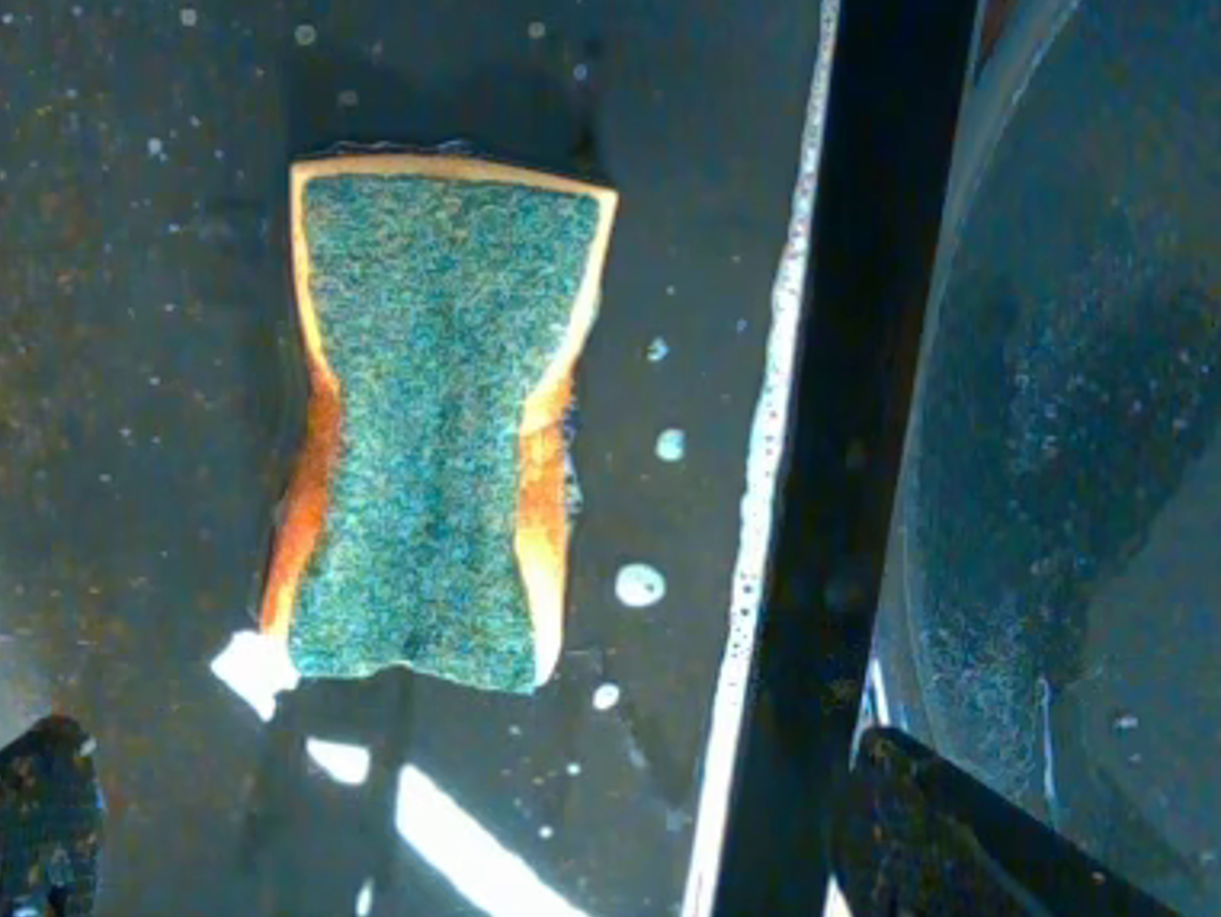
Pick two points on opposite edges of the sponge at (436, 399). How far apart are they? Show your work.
Actual size ≈ 8.6 cm
Opposite edges: (415, 667), (455, 159)
Size in pixels = √((455 − 415)² + (667 − 159)²) = 510 px
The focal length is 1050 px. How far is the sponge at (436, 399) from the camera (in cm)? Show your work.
Distance from the camera = focal length × actual size / size in pixels = 1050 × 8.6 / 510 = 17.7 cm
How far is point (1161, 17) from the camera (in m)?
0.195
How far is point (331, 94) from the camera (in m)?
0.188
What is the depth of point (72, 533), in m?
0.199
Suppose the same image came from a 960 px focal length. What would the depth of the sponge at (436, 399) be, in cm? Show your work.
Distance from the camera = focal length × actual size / size in pixels = 960 × 8.6 / 510 = 16.2 cm
